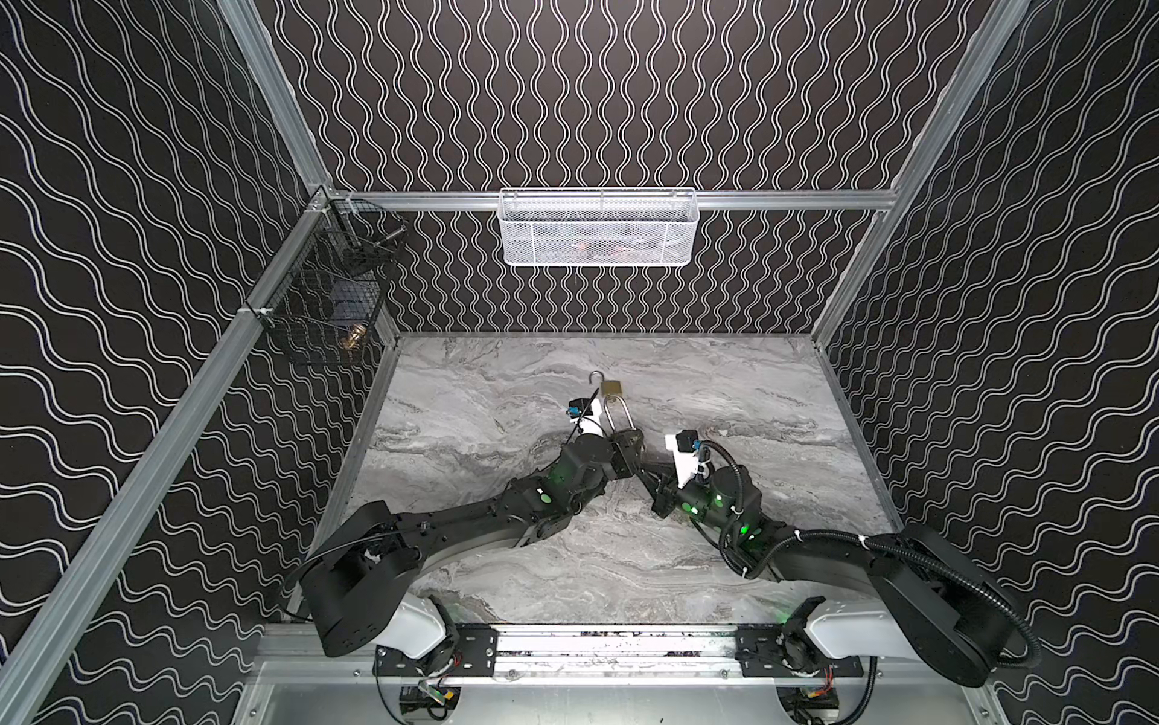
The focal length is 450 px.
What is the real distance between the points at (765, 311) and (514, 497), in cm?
91.2
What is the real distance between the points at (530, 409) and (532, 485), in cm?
46.0
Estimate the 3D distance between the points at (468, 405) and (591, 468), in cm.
56.4
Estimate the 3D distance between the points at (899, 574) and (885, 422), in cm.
65.7
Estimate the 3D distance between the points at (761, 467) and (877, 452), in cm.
29.4
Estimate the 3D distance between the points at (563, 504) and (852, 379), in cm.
88.5
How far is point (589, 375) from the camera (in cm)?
114.1
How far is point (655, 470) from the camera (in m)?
0.773
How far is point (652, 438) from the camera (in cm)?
103.0
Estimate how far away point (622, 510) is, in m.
0.924
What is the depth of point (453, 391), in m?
1.114
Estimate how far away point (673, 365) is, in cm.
117.0
